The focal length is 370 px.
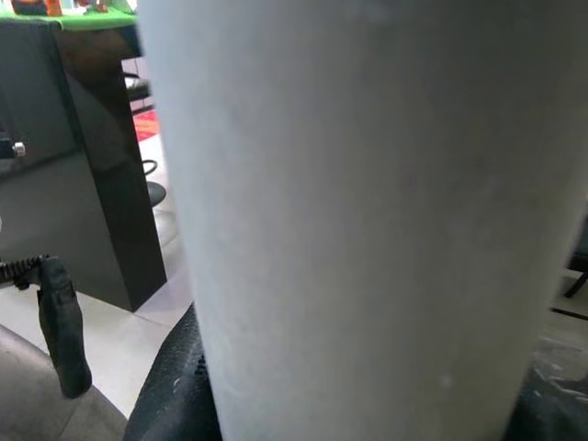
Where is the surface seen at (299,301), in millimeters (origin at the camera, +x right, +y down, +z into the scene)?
(1, 12, 52)

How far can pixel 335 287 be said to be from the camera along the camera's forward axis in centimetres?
5.1

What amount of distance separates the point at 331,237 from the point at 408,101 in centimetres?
1.9

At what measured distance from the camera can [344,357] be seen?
2.13 inches

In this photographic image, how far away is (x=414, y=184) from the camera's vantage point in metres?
0.045

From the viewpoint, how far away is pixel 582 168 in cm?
4.6

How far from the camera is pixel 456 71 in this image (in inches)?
1.57

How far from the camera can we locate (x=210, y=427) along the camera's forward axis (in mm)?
60

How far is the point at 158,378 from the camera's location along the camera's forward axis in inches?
2.37

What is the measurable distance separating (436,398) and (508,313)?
17 mm

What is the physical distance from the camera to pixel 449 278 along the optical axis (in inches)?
1.94

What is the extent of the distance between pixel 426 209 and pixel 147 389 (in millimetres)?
51

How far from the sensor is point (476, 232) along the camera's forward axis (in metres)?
0.047

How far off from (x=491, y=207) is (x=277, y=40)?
0.032 meters

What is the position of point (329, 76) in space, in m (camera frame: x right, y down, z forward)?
(0.004, -0.016, 0.042)

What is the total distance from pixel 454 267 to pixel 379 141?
2.0 centimetres

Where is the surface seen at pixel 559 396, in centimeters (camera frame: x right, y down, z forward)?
(4.3, 2.9, 6.0)

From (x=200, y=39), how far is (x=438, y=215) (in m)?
0.035
